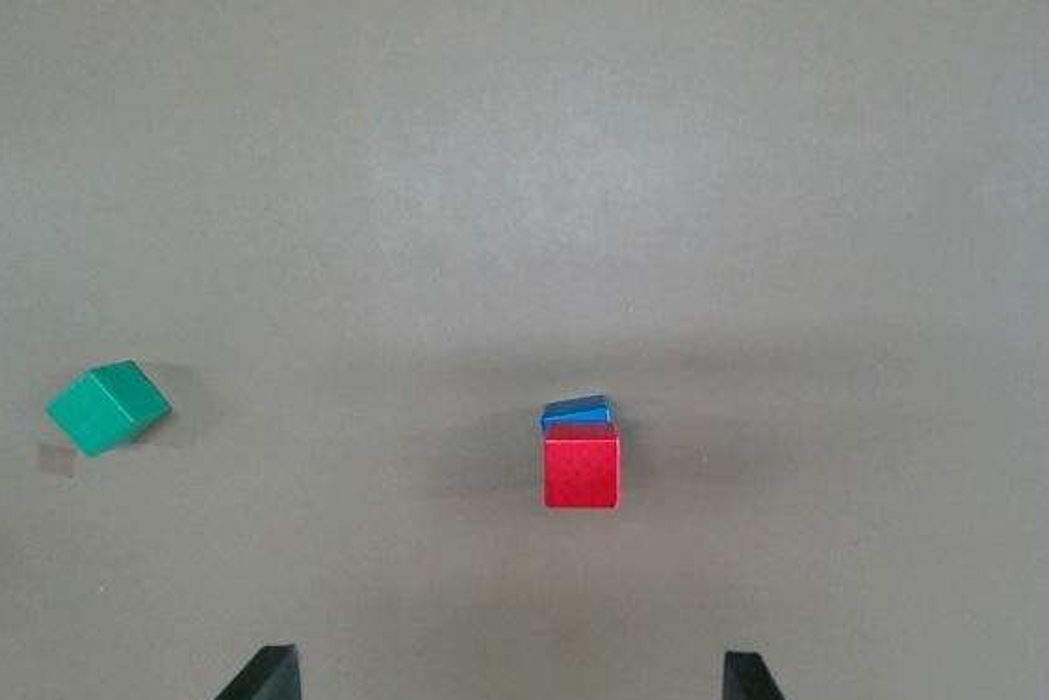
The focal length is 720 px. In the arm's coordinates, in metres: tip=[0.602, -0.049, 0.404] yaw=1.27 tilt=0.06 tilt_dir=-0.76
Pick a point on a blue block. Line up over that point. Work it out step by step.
Blue block: pixel (591, 409)
Spot straight below the gripper: (560, 391)
Error right in the image ≈ 0.023 m
Error up in the image ≈ -0.007 m
Image right, in the arm's axes = (cos(yaw), sin(yaw)) = (cos(1.27), sin(1.27)) = (0.296, 0.955)
Image up, in the arm's axes = (-sin(yaw), cos(yaw)) = (-0.955, 0.296)
Move = error right × image right + error up × image up = 0.023 × (0.296, 0.955) + (-0.007) × (-0.955, 0.296) = (0.013, 0.020) m
Goal = tip + move = (0.602, -0.049) + (0.013, 0.020) = (0.615, -0.029) m
Length of the move = √(0.013² + 0.020²) = 0.024 m
Lined up before moving (within 0.02 m)? 0.024 ≥ 0.02, so no
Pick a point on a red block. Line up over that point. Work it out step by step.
Red block: pixel (583, 457)
Spot straight below the gripper: (560, 391)
Error right in the image ≈ 0.017 m
Error up in the image ≈ -0.028 m
Image right, in the arm's axes = (cos(yaw), sin(yaw)) = (cos(1.27), sin(1.27)) = (0.296, 0.955)
Image up, in the arm's axes = (-sin(yaw), cos(yaw)) = (-0.955, 0.296)
Move = error right × image right + error up × image up = 0.017 × (0.296, 0.955) + (-0.028) × (-0.955, 0.296) = (0.032, 0.008) m
Goal = tip + move = (0.602, -0.049) + (0.032, 0.008) = (0.634, -0.041) m
Length of the move = √(0.032² + 0.008²) = 0.033 m
Lined up before moving (within 0.02 m)? 0.033 ≥ 0.02, so no
